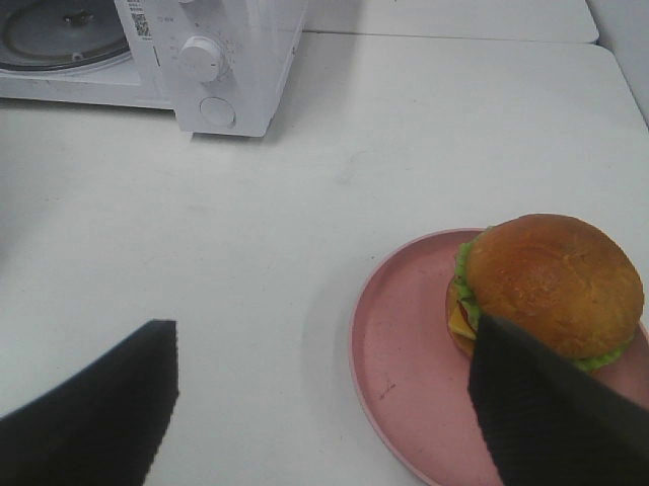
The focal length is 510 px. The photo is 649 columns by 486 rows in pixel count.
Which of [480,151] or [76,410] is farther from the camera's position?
[480,151]

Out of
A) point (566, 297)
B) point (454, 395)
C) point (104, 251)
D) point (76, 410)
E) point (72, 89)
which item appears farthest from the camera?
point (72, 89)

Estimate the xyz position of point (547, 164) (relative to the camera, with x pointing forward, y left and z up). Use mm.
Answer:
(520, -227, 60)

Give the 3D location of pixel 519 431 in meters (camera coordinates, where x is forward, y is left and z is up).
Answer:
(0.098, -0.037, -0.040)

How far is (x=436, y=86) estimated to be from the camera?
2.009ft

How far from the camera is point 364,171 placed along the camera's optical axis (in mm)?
518

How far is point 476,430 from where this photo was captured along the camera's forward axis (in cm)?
34.5

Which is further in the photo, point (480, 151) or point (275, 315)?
point (480, 151)

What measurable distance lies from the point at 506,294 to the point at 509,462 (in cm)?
23.1

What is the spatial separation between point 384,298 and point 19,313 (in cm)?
29.8

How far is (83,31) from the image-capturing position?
59.1 centimetres

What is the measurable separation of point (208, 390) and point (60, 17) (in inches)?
19.69

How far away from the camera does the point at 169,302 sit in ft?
1.381

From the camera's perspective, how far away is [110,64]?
53.7 cm

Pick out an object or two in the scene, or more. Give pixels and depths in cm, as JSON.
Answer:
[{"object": "pink plate", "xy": [405, 344], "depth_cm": 38.6}, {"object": "burger", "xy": [552, 277], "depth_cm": 30.8}]

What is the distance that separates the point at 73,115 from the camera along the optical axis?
0.588m

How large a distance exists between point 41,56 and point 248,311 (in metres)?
0.379

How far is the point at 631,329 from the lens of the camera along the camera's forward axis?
30.9cm
